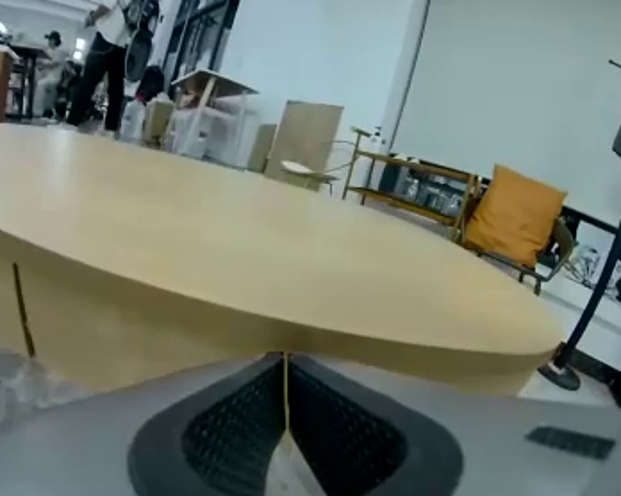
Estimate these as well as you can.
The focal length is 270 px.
Find the plain wooden apron. Give the pixel, then the depth in millimeters. -> <91, 339>, 110 mm
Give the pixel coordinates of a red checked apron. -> I can't see the red checked apron here.
Is it the surface at <122, 281> or the surface at <439, 54> that's farther from the camera? Answer in a sentence. -> In this photo, of the surface at <122, 281> and the surface at <439, 54>, the more distant one is the surface at <439, 54>.
